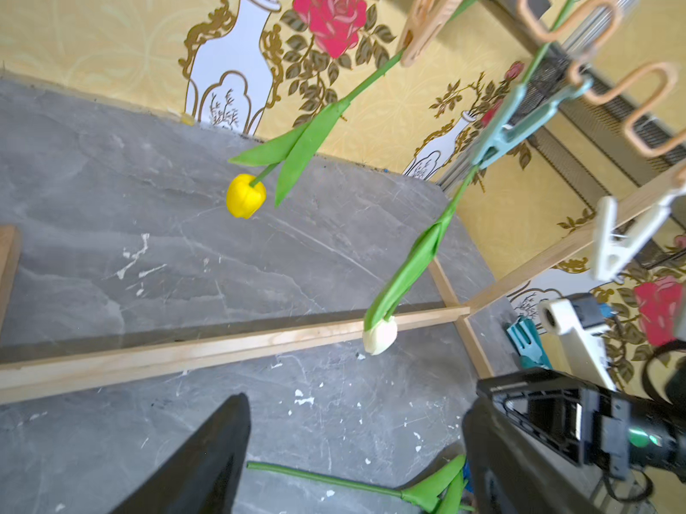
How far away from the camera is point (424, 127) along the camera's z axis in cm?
70.9

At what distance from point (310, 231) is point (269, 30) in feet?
0.980

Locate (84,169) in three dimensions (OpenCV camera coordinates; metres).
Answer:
(-0.307, -0.098, 0.349)

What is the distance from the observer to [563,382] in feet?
0.894

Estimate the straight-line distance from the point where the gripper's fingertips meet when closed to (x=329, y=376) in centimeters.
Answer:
28.5

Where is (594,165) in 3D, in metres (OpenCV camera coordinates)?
(0.563, -0.192, 0.617)

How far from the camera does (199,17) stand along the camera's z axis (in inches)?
15.79

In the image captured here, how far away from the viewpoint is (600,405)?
25.3 centimetres

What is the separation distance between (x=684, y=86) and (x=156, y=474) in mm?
899

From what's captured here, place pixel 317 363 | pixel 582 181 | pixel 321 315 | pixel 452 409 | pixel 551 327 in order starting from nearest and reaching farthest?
pixel 551 327
pixel 317 363
pixel 321 315
pixel 452 409
pixel 582 181

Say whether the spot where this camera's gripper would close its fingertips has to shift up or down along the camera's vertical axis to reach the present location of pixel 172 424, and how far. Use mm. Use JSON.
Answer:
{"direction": "down", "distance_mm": 93}

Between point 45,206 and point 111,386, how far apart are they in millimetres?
195

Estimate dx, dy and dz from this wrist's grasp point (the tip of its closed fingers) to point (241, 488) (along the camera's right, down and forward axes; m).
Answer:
(-0.094, 0.147, 0.171)

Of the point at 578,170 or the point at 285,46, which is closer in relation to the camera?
the point at 285,46

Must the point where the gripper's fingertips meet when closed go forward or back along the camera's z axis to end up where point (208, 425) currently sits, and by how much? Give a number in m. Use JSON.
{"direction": "back", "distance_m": 0.017}

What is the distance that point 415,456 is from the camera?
1.202 feet

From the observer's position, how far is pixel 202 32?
16.35 inches

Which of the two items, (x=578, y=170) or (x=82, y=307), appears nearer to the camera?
(x=82, y=307)

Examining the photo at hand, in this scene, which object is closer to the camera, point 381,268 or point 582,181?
point 381,268

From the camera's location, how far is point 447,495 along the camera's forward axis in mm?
341

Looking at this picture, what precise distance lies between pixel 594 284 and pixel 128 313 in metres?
0.847

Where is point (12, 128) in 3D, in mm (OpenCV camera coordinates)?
(-373, -137, 334)

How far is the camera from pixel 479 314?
606mm

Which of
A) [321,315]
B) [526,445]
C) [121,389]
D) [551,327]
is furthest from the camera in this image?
[321,315]

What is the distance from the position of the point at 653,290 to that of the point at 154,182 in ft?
2.954

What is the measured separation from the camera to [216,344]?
277 mm

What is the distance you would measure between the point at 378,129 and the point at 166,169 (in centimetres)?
45.2
